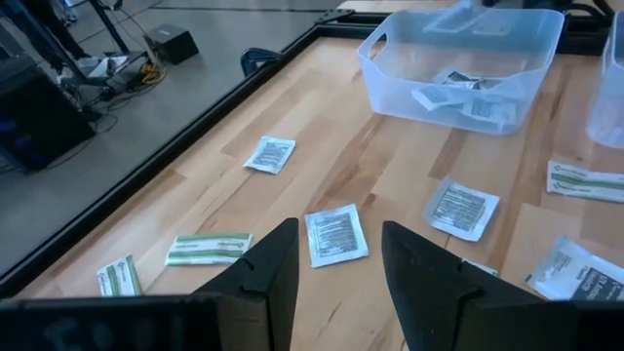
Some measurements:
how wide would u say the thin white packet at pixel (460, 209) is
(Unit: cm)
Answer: 5.2
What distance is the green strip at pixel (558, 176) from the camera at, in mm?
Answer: 291
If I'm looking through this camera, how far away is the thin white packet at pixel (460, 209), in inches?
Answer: 11.3
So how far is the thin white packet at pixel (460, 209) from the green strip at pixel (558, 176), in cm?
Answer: 9.8
